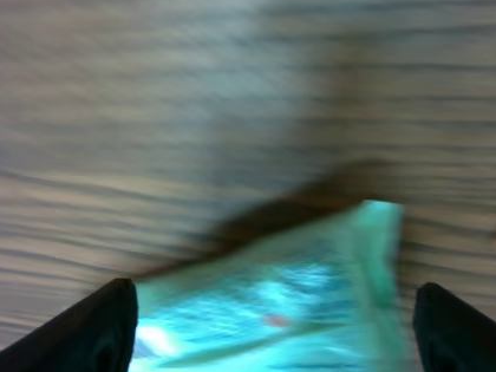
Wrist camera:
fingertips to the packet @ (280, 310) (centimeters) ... 5.4
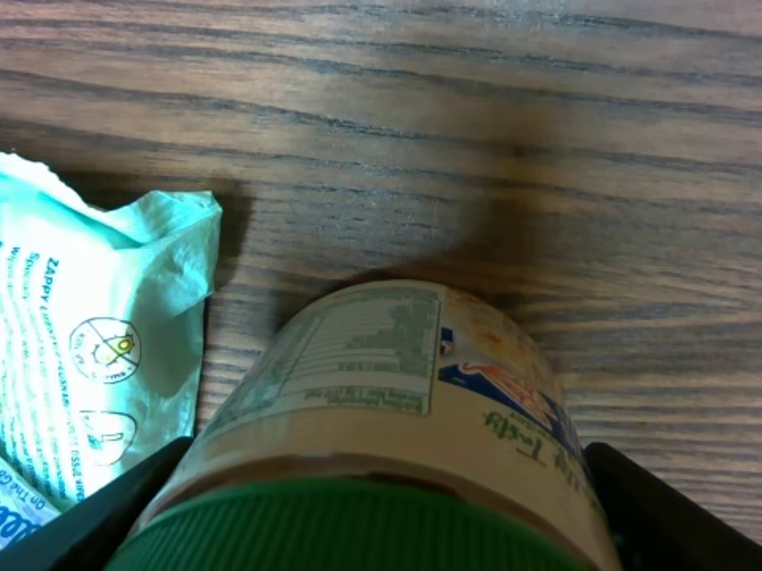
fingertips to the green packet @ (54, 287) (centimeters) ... 6.6
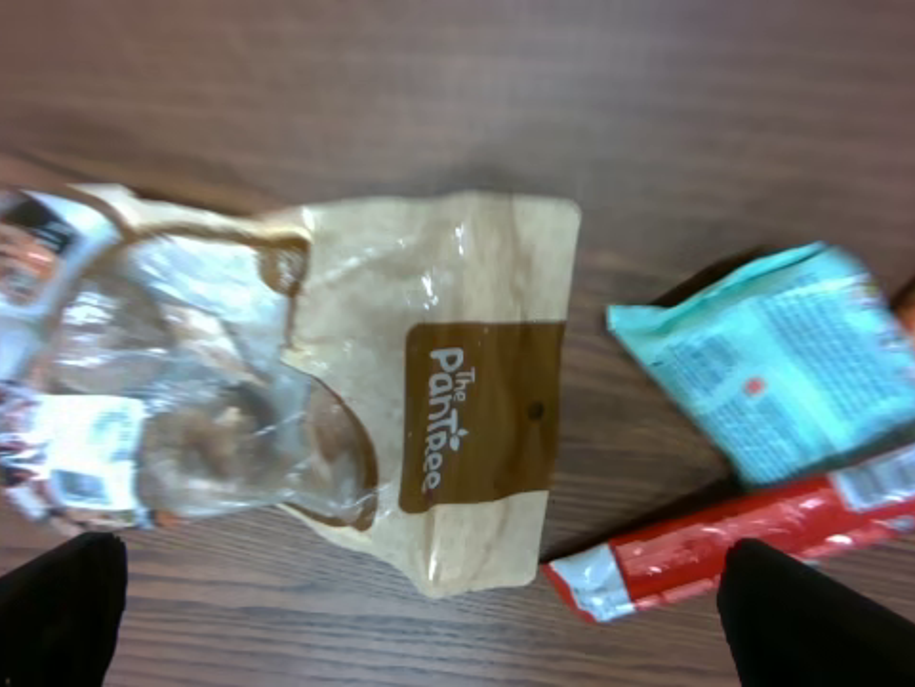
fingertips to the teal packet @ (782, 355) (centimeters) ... 16.4
